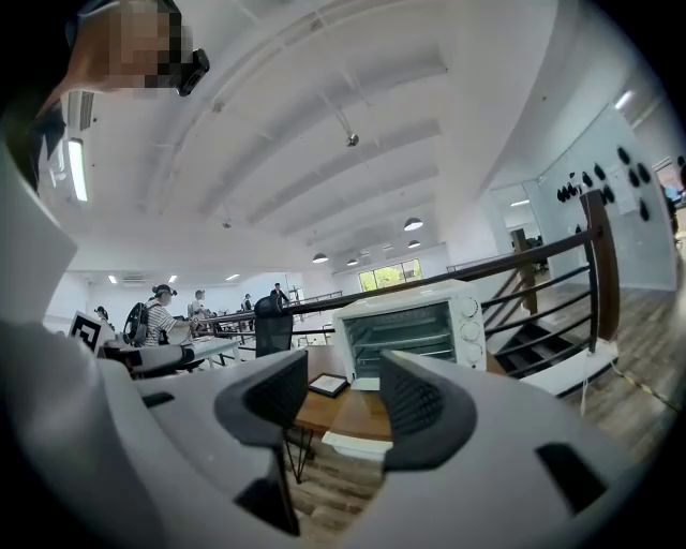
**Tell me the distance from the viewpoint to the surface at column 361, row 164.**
321.1 centimeters

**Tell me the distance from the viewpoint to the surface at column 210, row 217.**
343.5 centimeters

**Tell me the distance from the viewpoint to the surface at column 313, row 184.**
349.6 centimeters

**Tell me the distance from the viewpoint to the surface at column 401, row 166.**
338.4 centimeters

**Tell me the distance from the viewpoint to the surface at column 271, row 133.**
202.4 centimeters

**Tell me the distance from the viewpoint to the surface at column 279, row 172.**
298.3 centimeters

